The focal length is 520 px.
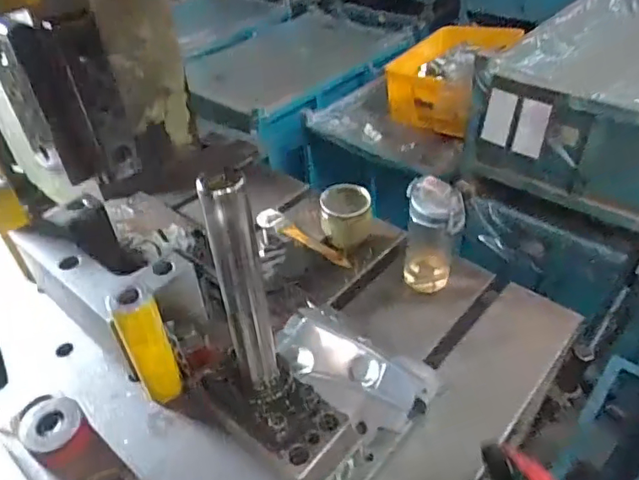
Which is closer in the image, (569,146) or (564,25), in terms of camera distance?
(569,146)

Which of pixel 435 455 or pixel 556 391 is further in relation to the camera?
pixel 556 391

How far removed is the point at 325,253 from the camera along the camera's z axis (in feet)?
2.664

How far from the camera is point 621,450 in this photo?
1313 millimetres

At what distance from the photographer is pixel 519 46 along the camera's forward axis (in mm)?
1740

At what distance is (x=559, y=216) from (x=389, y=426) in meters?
1.262

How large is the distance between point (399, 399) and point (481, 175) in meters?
1.255

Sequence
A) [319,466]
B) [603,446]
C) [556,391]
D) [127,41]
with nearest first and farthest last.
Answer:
[319,466] < [556,391] < [127,41] < [603,446]

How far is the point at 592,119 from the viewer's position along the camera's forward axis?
139.3cm

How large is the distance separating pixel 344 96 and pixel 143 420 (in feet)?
6.939

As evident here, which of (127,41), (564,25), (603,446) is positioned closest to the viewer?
(127,41)

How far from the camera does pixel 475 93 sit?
62.58 inches

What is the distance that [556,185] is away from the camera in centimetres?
157.7

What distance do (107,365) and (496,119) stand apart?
135.1 centimetres

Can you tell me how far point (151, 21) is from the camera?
0.972 meters

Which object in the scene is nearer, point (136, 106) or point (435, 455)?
point (435, 455)

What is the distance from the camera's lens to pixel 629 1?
2.070 metres

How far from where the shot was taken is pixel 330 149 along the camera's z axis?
2.186m

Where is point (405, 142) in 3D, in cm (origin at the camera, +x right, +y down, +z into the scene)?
(35.2, -39.9, 214.8)

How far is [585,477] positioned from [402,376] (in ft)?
3.596

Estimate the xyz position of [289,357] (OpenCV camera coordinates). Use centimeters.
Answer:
(-3.9, 14.8, 66.1)

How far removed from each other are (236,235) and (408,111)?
188.5cm

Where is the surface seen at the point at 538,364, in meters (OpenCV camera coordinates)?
(0.329, 0.187, 0.794)
